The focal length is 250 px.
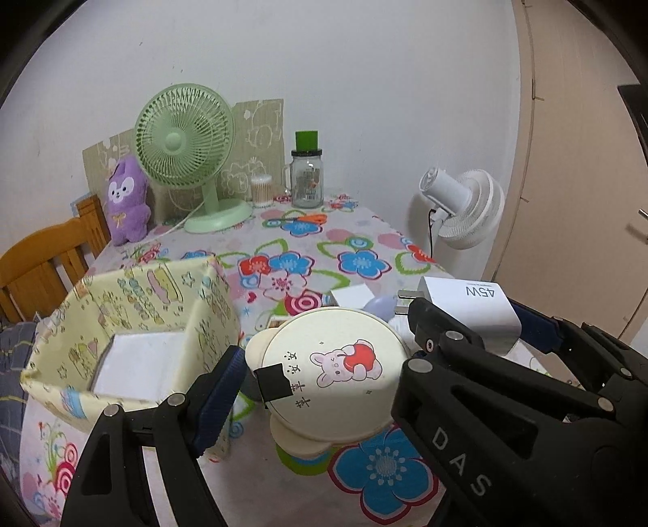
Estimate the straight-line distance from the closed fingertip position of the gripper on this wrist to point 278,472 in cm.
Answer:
11.8

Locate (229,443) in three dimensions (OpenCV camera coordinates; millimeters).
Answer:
(-81, 133, 165)

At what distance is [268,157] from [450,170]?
0.67m

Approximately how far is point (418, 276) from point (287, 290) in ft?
0.63

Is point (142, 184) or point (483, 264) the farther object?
point (483, 264)

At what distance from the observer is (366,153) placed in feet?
2.23

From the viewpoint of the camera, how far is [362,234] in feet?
1.52

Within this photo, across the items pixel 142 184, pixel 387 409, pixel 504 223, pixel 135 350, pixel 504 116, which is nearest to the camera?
pixel 387 409

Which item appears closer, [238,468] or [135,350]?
[238,468]

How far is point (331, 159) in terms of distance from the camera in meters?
0.66

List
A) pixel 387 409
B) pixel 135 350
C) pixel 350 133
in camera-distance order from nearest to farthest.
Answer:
pixel 387 409
pixel 135 350
pixel 350 133

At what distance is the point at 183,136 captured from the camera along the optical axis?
0.33 metres

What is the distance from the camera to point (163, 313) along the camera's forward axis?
0.749 ft

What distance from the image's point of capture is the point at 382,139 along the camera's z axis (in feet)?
2.17

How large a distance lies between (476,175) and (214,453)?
0.90 m

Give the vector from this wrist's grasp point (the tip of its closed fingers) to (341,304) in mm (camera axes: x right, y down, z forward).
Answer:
(17, -12, 140)

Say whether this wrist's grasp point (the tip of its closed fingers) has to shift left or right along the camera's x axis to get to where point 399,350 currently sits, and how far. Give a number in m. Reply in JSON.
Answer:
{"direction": "right", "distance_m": 0.036}

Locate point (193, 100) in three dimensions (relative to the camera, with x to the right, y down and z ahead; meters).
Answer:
(-0.229, -0.314, 0.296)

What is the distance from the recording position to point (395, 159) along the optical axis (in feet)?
2.35

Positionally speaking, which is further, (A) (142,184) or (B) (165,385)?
(A) (142,184)

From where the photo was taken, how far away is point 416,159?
0.73 meters

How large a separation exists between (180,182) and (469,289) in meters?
0.50

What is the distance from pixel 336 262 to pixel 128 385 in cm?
33.0

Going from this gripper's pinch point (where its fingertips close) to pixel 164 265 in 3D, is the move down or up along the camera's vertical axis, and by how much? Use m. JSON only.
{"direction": "up", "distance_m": 0.052}

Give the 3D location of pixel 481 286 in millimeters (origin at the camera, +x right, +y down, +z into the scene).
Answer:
(94, 2, 130)

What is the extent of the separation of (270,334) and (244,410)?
120 millimetres

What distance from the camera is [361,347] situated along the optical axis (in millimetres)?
117
